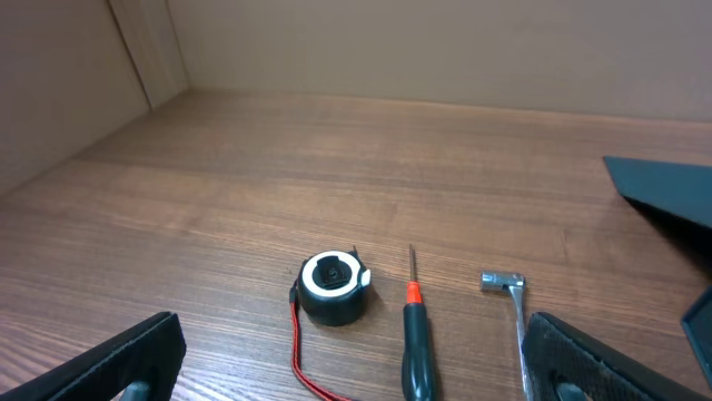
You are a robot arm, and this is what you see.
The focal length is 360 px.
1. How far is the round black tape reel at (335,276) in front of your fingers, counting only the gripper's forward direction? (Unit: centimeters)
15.0
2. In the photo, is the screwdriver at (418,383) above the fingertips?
no
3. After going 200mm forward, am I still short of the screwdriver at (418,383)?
no
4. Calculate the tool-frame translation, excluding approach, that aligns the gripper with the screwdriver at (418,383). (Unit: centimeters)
right: 3.8 and down: 12.2
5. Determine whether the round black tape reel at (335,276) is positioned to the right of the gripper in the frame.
no
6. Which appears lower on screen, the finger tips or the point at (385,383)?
the point at (385,383)
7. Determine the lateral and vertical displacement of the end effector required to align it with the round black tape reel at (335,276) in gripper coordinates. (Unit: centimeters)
left: 1.6 and down: 9.9
